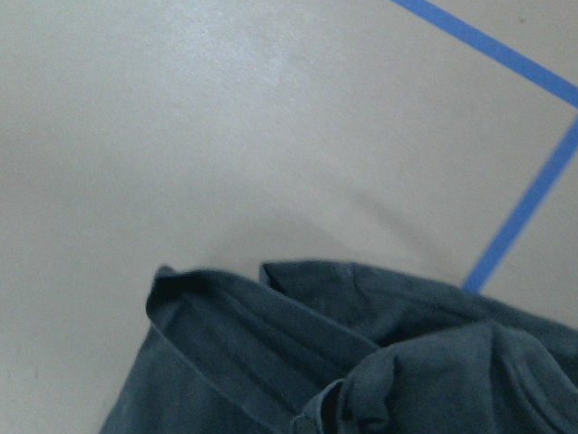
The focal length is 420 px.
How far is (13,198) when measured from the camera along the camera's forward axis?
29.5 cm

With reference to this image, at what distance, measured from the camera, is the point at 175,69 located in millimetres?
276

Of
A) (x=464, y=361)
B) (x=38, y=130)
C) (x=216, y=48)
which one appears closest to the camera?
(x=464, y=361)

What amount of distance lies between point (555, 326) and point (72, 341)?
11.43 inches

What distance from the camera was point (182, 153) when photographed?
27.2 cm

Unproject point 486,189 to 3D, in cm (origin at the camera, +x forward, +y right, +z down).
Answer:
(23.7, 11.0, -1.5)

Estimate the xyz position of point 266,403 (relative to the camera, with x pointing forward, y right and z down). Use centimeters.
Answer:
(23.8, -1.3, 10.4)

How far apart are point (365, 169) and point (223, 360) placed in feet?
0.453

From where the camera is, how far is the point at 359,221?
0.816ft

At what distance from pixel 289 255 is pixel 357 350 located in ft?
0.218

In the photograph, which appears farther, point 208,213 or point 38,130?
point 38,130

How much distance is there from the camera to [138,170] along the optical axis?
278 mm

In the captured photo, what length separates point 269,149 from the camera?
261mm

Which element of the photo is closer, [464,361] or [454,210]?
[464,361]

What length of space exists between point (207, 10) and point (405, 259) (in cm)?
20.0

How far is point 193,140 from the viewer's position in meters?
0.271

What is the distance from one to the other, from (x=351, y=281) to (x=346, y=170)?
65 mm

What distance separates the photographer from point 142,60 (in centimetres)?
28.1

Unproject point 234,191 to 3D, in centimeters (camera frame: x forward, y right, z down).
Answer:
(26.4, -3.4, -1.6)

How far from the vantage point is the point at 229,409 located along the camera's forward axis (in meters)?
0.244

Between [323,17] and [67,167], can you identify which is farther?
[67,167]

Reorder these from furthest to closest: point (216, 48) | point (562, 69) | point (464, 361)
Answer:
1. point (216, 48)
2. point (562, 69)
3. point (464, 361)

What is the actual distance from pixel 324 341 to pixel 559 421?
0.378 feet
